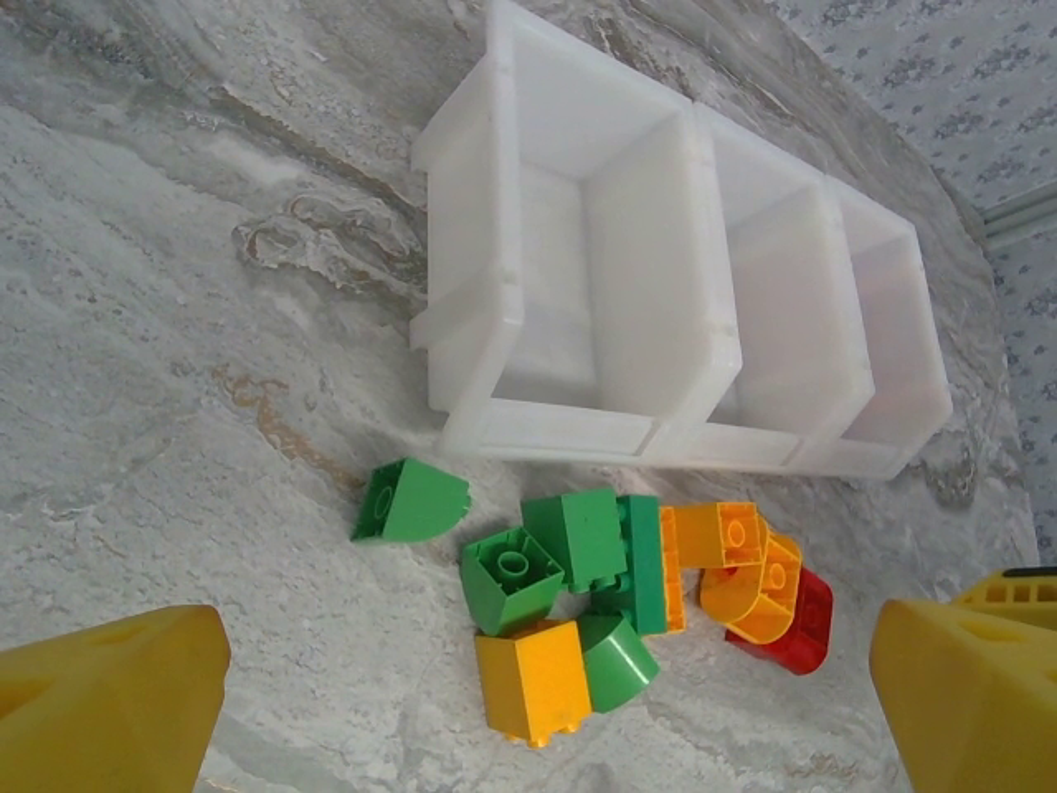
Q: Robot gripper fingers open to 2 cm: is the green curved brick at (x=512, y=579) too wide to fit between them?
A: Yes.
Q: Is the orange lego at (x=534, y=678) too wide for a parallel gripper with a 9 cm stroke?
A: No.
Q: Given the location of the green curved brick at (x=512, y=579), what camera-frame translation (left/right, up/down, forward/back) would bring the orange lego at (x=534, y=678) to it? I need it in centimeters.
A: Left: 0.9 cm, up: 3.5 cm, forward: 1.3 cm.
